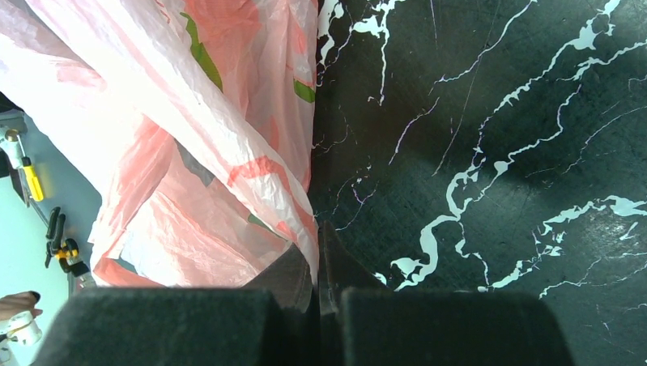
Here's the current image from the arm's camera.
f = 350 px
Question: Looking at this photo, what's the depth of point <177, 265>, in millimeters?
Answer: 190

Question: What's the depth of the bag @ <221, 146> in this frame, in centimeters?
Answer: 11.6

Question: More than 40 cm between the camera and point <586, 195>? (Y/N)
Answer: N

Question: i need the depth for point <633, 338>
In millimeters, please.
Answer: 181

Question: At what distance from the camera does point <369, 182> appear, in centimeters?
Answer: 24.6

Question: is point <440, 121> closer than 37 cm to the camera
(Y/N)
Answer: Y

